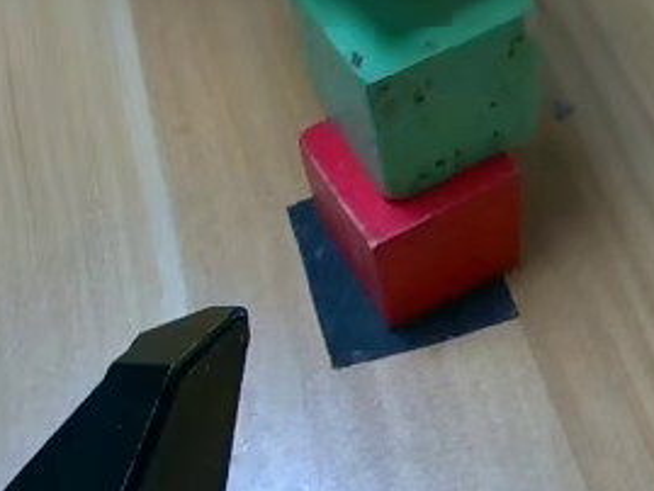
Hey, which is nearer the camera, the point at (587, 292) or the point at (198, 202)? The point at (587, 292).
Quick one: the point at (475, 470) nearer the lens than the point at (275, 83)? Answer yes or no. Yes.
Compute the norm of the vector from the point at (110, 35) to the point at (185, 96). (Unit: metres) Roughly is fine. 0.04m.
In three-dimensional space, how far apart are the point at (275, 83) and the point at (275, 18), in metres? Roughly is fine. 0.03m.
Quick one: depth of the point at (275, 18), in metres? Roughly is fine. 0.32m.
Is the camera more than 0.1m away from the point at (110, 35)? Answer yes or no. Yes.
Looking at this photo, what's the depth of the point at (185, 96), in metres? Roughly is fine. 0.31m.
